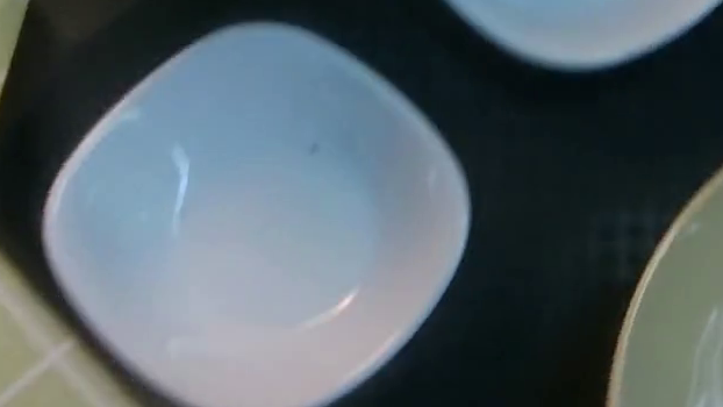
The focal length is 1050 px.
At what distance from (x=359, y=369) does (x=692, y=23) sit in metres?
0.16

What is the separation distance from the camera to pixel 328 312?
36.2 centimetres

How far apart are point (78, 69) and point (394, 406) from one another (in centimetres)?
16.3

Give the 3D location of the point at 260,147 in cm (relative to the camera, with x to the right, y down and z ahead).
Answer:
(-3.5, -2.0, 38.4)

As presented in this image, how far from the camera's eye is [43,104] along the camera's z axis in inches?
15.59

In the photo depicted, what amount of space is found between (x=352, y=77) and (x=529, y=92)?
2.57 inches

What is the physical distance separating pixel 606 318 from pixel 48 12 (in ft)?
0.72

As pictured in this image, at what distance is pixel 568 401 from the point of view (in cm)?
35.2

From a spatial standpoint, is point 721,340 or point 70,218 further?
point 70,218

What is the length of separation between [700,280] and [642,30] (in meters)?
0.10

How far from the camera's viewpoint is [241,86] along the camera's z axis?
1.240 ft

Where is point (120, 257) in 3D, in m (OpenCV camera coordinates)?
(-0.082, 0.019, 0.384)

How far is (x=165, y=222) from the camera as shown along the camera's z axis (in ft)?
1.28

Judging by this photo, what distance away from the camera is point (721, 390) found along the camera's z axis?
12.51 inches

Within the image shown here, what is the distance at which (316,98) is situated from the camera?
1.209 ft

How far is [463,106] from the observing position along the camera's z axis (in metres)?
0.39

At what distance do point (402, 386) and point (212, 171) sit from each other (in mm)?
103

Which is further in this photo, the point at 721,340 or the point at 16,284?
the point at 16,284

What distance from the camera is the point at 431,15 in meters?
0.40

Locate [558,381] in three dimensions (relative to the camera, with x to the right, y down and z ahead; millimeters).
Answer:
(67, 61, 355)
